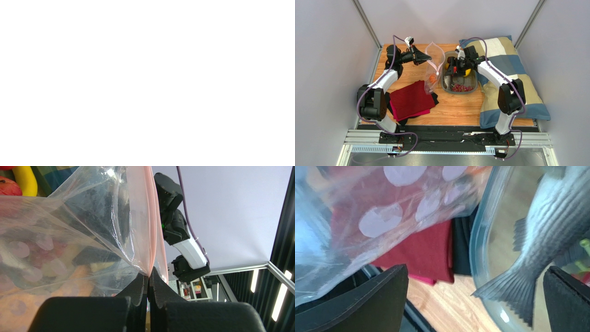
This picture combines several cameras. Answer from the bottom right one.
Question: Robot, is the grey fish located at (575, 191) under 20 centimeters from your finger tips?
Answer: yes

